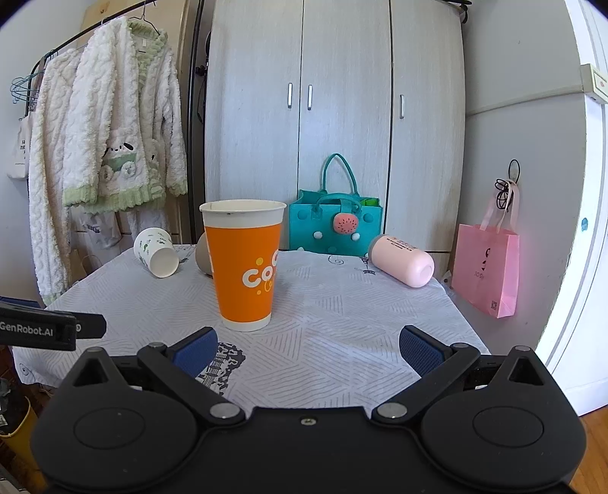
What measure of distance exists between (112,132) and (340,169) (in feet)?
2.59

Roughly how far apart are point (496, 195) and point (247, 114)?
3.036ft

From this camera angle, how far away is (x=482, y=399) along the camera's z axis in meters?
0.05

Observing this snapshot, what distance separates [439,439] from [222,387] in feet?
0.72

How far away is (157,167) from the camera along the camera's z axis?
32.31 inches

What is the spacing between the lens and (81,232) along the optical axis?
1.13 meters

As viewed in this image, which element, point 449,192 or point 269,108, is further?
point 449,192

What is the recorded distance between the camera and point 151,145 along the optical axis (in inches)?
30.11

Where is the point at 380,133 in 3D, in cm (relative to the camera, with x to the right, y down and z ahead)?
(28.3, -50.2, 97.3)

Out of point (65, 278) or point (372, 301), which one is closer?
point (372, 301)

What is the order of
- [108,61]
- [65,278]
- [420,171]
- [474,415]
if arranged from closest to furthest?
1. [474,415]
2. [108,61]
3. [65,278]
4. [420,171]

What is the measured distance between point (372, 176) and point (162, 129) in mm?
817

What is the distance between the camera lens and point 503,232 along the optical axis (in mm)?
713

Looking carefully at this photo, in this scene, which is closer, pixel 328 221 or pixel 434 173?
pixel 328 221

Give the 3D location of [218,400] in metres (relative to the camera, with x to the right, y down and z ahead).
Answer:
(-0.021, 0.032, 0.059)

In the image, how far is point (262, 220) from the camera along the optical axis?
263mm

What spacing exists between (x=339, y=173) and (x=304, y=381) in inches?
35.52

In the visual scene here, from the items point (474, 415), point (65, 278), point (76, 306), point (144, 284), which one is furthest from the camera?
point (65, 278)

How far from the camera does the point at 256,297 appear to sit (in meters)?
0.29

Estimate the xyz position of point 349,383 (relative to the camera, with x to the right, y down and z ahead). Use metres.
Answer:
(0.039, 0.107, 0.239)

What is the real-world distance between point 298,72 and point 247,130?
293 millimetres

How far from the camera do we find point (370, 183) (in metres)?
1.04

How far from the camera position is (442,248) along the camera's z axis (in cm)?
116.8
